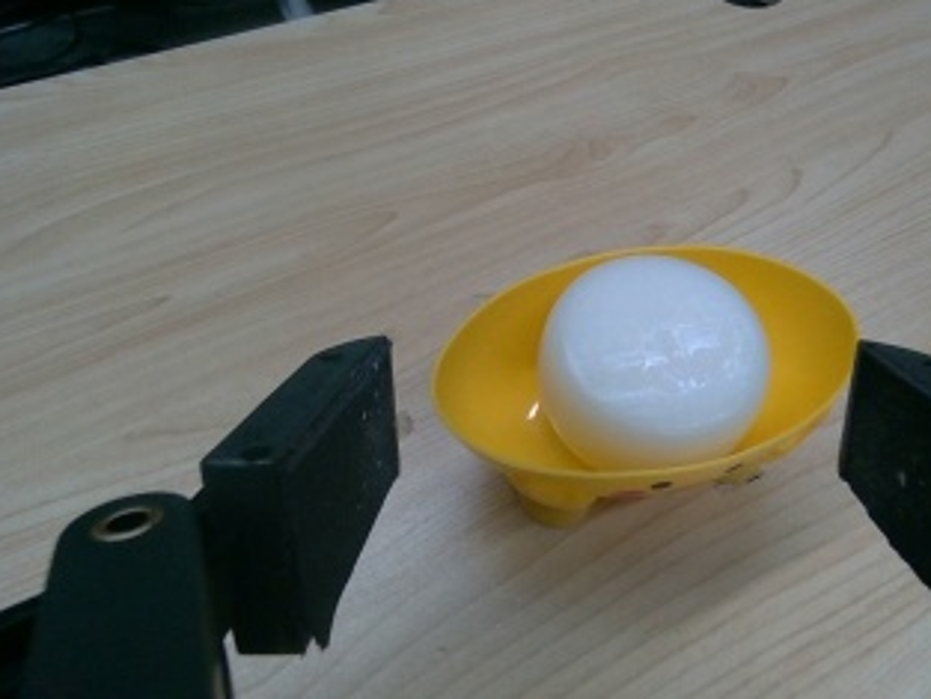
**Toward which side of the frame must the yellow bowl at column 804, row 334 be moved to get to the white ball? Say left or right.**
left

**Does the width of the white ball fall short of 4 cm?**
no

